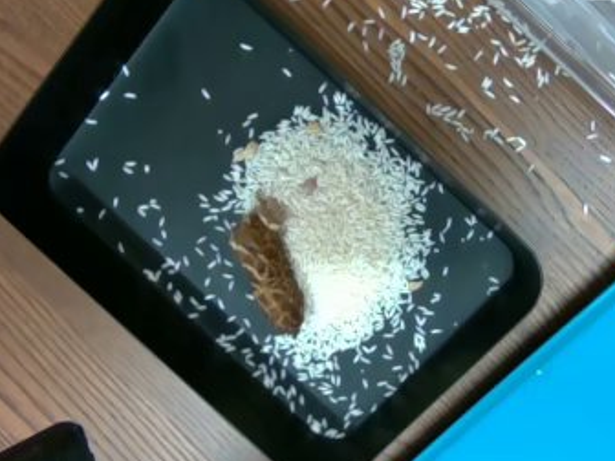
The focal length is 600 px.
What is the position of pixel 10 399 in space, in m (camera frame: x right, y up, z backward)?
(-0.196, -0.113, -0.417)

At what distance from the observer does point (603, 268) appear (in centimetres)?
31.5

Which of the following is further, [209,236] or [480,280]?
[209,236]

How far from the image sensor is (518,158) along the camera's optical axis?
0.317 meters

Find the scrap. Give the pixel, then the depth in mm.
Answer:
(271, 264), 337 mm

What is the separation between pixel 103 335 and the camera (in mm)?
393

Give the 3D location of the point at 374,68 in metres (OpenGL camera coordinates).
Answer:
(0.038, 0.089, -0.328)

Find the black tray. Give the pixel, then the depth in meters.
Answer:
[68,156], 0.376 meters

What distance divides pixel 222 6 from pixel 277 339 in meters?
0.194

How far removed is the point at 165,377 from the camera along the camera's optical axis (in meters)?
0.388

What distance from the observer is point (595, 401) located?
1.061 ft

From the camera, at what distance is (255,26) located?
33.7 centimetres

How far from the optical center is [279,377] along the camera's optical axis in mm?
369

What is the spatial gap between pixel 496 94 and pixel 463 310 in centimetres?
12.3

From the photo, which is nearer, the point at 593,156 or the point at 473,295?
the point at 593,156

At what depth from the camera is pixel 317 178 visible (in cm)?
34.0

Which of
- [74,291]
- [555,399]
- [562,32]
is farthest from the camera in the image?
[74,291]

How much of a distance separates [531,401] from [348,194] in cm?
16.1

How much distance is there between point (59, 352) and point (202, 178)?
0.153 m
